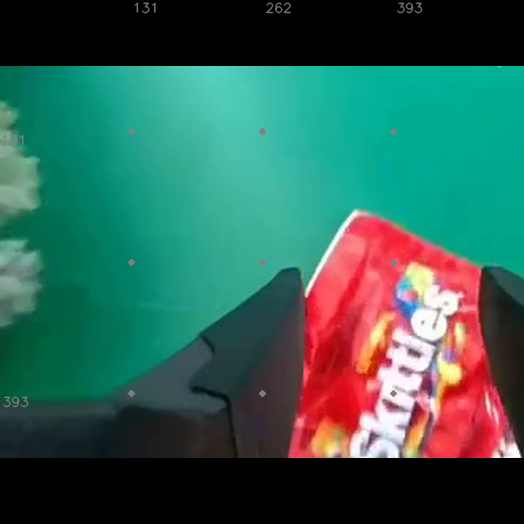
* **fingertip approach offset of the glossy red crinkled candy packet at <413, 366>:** 3 cm
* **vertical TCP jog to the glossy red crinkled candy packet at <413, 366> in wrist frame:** down 4 cm
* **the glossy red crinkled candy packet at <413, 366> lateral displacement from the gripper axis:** right 1 cm
